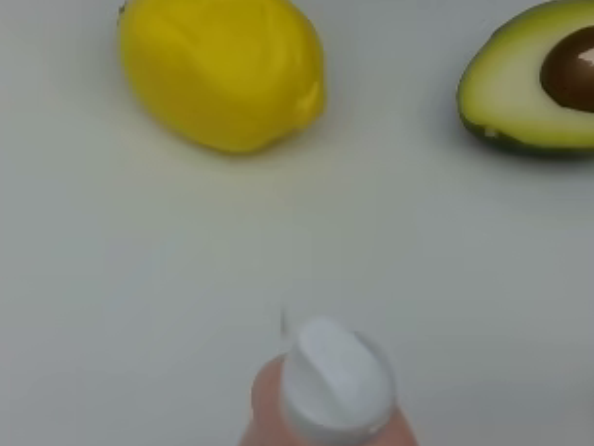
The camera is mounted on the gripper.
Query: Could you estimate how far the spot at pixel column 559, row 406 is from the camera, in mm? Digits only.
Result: 408
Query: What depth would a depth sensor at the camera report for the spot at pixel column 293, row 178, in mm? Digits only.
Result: 454
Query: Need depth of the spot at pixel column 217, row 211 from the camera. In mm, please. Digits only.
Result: 441
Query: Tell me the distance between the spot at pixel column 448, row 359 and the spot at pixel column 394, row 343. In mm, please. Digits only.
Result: 19
